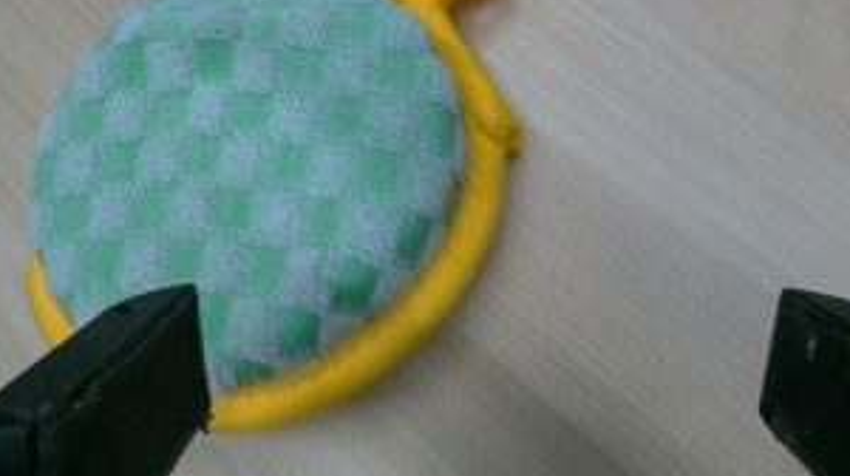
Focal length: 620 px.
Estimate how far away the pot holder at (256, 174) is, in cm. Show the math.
Actual size ~ 11.3 cm
Opposite edges: (29, 218), (506, 173)
Size in pixels = sqrt((506 - 29)**2 + (218 - 173)**2) = 479 px
Distance from the camera = focal length * actual size / size in pixels = 620 * 11.3 / 479 = 14.6 cm
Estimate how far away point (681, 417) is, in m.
0.137
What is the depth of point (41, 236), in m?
0.143
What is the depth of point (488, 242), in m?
0.143
